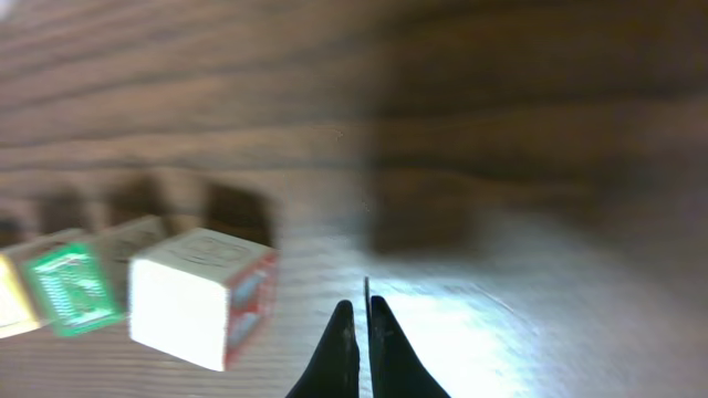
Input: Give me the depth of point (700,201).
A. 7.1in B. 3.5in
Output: B
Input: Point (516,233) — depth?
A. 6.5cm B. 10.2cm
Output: B
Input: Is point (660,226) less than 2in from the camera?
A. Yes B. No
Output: B
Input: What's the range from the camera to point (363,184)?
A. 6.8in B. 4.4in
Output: B
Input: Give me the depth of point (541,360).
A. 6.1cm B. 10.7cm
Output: B
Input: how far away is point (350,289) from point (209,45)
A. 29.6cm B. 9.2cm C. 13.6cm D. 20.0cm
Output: B
